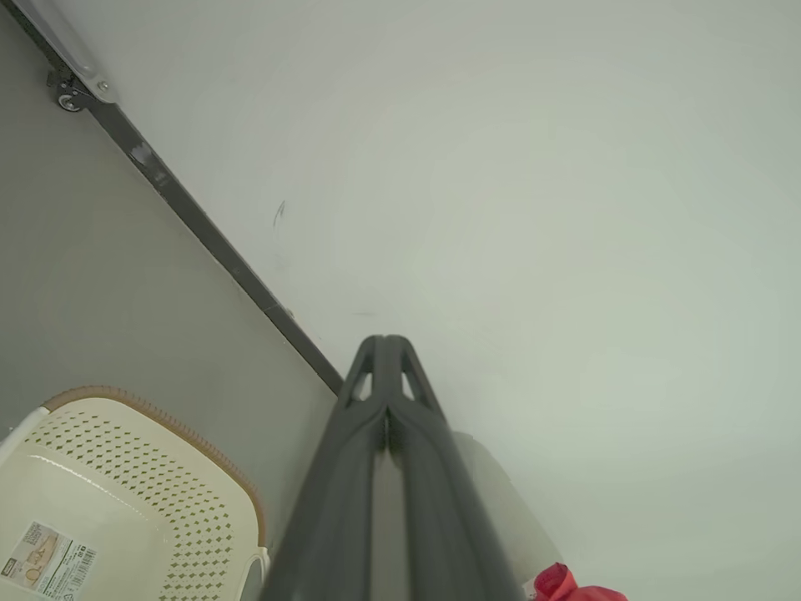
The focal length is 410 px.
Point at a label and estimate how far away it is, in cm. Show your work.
Location: (49, 562)
Opposite edges: (15, 548), (85, 579)
Size in pixels = √((85 − 15)² + (579 − 548)²) = 77 px
Real size ≈ 8.1 cm
Distance = focal length × real size / size in pixels = 410 × 8.1 / 77 = 43.1 cm
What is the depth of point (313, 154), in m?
0.690
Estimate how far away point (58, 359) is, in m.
0.504
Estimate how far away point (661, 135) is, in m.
0.622
